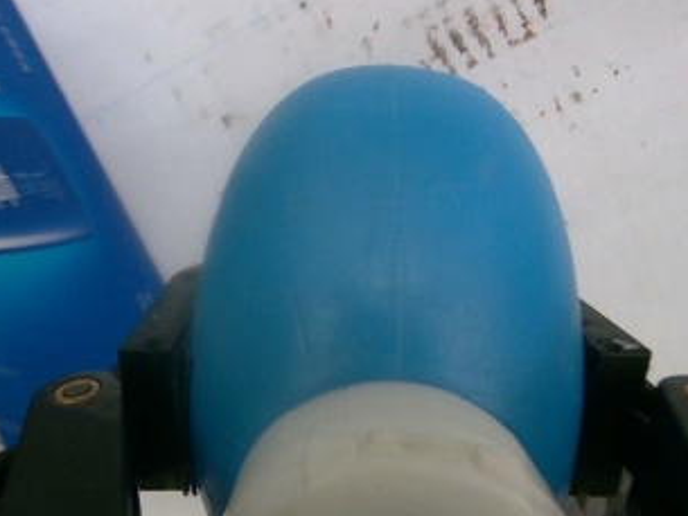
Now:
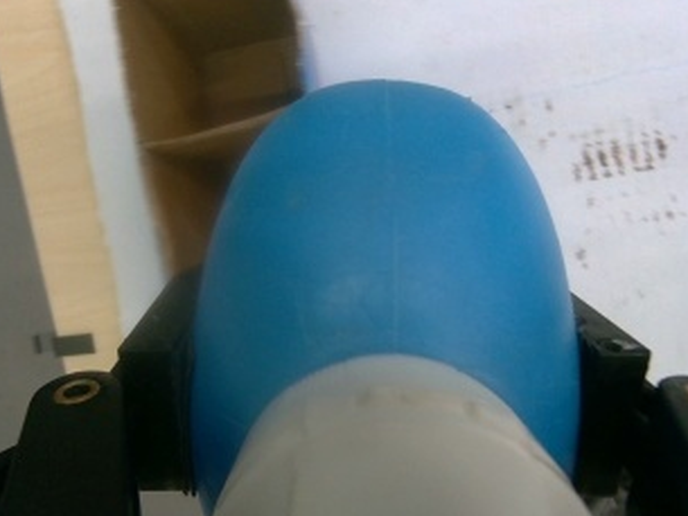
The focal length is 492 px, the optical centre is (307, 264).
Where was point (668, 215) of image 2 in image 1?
[575, 97]
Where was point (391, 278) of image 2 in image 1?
moved
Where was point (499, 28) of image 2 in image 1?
out of view
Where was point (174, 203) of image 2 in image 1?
out of view
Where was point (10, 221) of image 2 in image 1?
out of view
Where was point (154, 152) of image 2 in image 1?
out of view
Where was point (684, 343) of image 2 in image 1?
[640, 270]
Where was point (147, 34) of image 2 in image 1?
out of view
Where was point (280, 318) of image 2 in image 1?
moved
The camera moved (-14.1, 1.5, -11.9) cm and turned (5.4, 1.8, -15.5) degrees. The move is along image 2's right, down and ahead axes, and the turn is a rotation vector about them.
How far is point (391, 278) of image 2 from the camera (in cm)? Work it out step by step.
Same point in image 1: it moved, so can't triangulate
Depth ≈ 6.9 cm
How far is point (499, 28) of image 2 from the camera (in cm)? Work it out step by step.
Same point in image 1: out of view, so can't triangulate
Depth ≈ 39.6 cm
